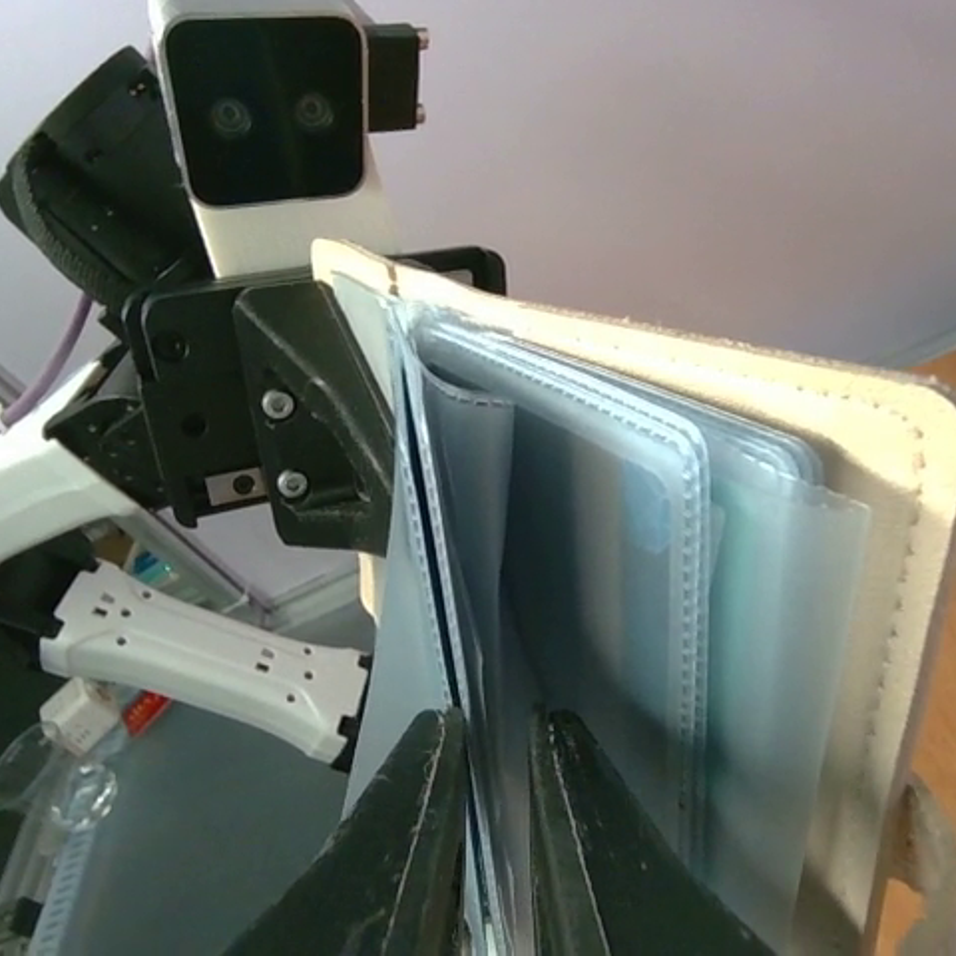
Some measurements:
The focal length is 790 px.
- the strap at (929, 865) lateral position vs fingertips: 4.5 centimetres to the right
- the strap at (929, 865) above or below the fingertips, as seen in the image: below
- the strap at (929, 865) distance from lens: 8.1 centimetres
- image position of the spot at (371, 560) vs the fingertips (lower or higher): higher
